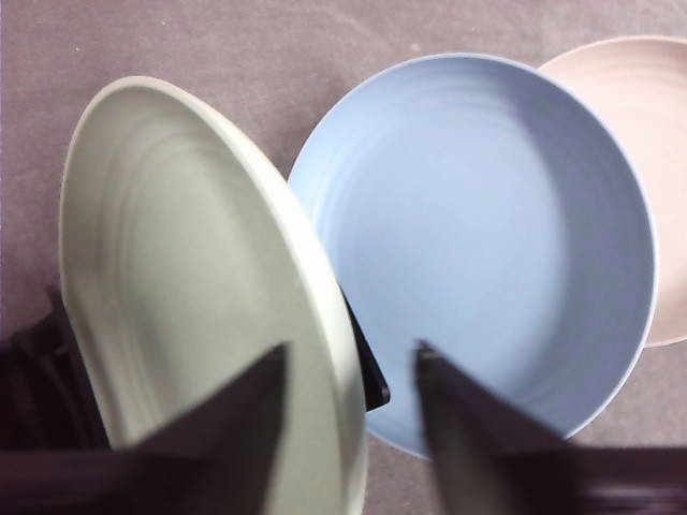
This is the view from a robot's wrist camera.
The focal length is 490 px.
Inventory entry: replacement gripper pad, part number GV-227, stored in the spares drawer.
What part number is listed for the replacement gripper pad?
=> GV-227
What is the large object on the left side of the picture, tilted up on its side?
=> It is a pale green bowl.
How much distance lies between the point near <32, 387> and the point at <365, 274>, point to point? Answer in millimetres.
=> approximately 177 millimeters
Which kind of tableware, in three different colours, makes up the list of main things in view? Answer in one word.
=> Bowls
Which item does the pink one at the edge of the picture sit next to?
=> The pink dish is next to the blue dish, which partly overlaps it.
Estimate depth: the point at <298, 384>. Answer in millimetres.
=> approximately 136 millimeters
